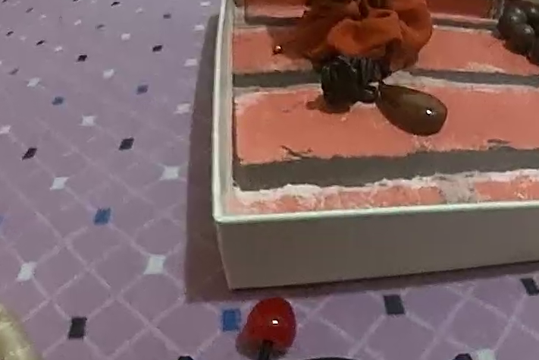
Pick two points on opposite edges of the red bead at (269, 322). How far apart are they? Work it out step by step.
Real span ≈ 1.5 cm
Edges: (246, 320), (296, 325)
Span in pixels = √((296 - 246)² + (325 - 320)²) = 50 px
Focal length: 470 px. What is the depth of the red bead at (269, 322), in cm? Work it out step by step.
Depth = focal length · real span / span in pixels = 470 · 1.5 / 50 = 14.1 cm
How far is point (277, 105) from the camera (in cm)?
22.4
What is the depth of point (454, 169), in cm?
20.0
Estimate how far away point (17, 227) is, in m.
0.167
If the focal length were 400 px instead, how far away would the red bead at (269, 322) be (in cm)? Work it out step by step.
Depth = focal length · real span / span in pixels = 400 · 1.5 / 50 = 12.0 cm
